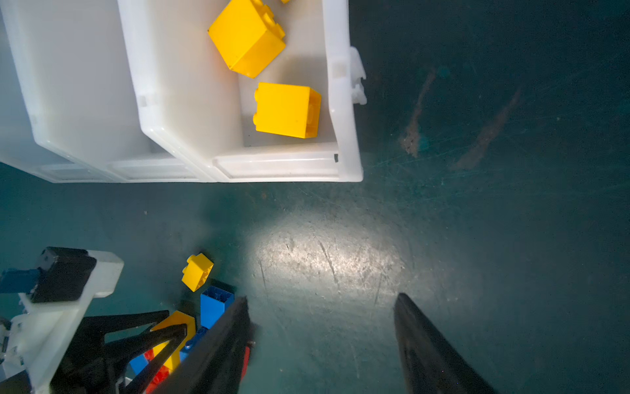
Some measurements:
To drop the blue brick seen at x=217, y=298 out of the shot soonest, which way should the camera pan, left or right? right
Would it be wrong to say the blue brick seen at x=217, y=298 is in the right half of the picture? yes
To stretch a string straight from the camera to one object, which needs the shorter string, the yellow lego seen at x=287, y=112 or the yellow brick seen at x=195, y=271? the yellow lego
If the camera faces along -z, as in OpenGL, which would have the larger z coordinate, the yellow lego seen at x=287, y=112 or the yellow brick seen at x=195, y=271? the yellow lego
